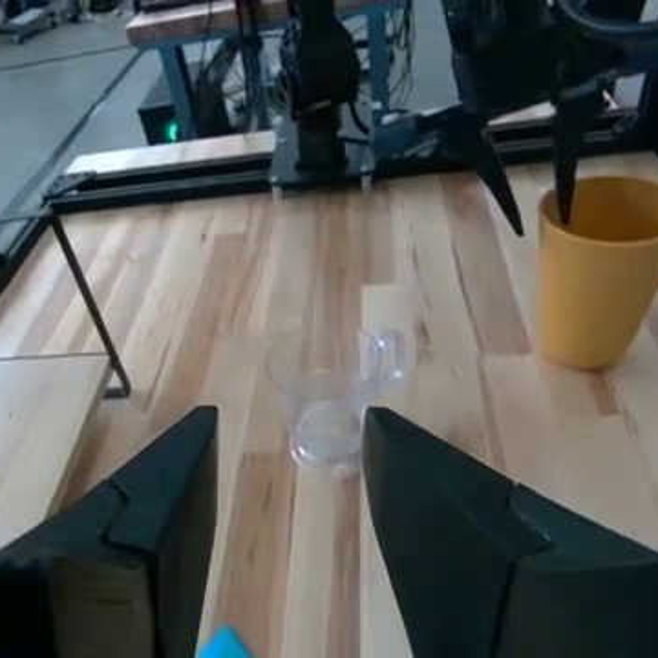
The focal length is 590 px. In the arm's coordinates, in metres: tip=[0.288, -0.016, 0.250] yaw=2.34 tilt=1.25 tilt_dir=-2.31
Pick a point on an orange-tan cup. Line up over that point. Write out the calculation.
Orange-tan cup: at (605, 254)
Spot straight below the gripper: below the picture
Error right in the picture ≈ 0.188 m
Error up in the picture ≈ 0.246 m
Picture right, in the arm's axes = (cos(yaw), sin(yaw)) = (cos(2.34), sin(2.34)) = (-0.696, 0.718)
Picture up, in the arm's axes = (-sin(yaw), cos(yaw)) = (-0.718, -0.696)
Move = error right * picture right + error up * picture up = 0.188 * (-0.696, 0.718) + 0.246 * (-0.718, -0.696) = (-0.307, -0.036) m
Target = tip + move = (0.288, -0.016) + (-0.307, -0.036) = (-0.019, -0.052) m
Length of the move = sqrt((-0.307)^2 + (-0.036)^2) = 0.309 m
Already lined up (within 0.02 m)? 0.309 >= 0.02, so no
